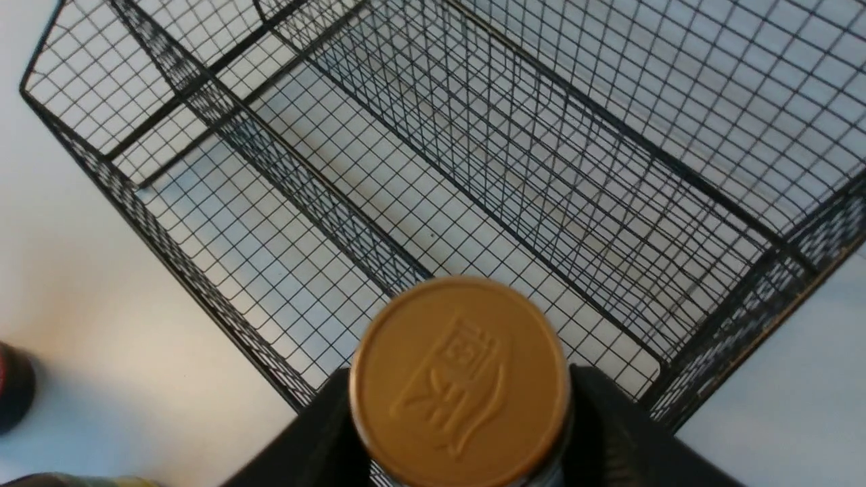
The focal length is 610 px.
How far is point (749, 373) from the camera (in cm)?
37.8
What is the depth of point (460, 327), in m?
0.095
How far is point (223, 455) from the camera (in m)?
0.383
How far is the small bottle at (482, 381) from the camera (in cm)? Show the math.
Physical size: about 3.3 cm
Endpoints: (350, 381), (570, 381)
Size in pixels = 570 - 350 = 220 px
Distance = focal length * physical size / size in pixels = 610 * 3.3 / 220 = 9.2 cm
